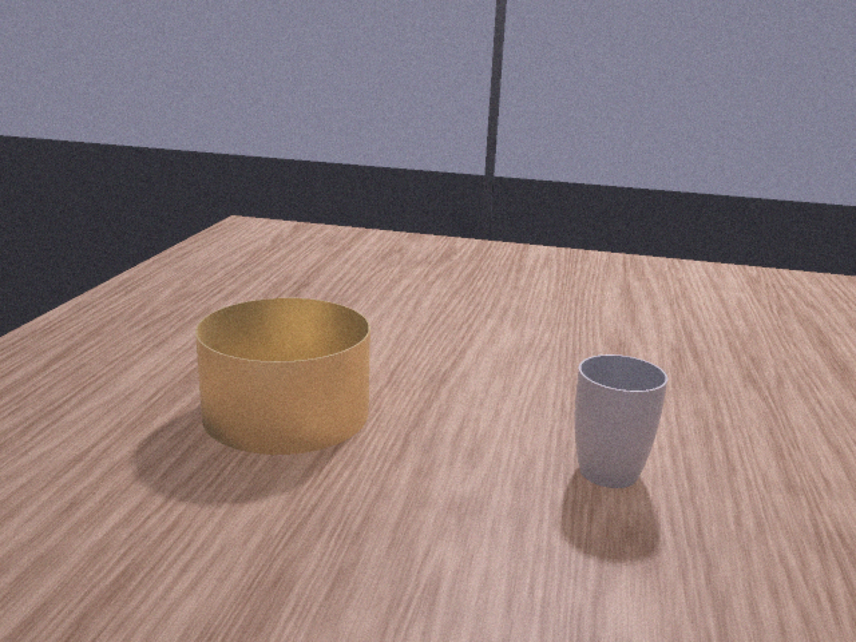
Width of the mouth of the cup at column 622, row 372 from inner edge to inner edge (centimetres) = 5.4
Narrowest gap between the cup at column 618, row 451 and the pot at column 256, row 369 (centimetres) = 15.0
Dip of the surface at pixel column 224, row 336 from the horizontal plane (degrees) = 90
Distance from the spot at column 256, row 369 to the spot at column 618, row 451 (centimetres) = 24.0
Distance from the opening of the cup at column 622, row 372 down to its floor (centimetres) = 7.2
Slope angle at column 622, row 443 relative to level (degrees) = 84
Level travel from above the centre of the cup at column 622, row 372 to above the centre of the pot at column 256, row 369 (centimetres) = 24.0
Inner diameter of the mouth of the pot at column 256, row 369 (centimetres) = 12.2
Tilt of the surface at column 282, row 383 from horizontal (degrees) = 90
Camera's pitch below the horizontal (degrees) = 21
